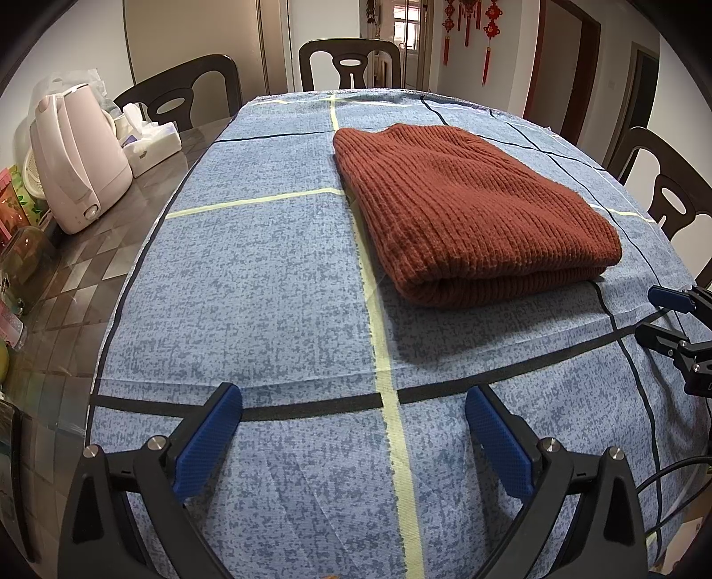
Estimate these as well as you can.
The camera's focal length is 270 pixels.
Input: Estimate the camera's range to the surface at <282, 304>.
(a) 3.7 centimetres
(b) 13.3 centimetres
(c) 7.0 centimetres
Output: b
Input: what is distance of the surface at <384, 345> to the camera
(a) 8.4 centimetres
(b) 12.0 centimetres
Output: b
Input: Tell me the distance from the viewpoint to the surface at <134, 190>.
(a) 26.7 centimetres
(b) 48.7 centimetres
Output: a
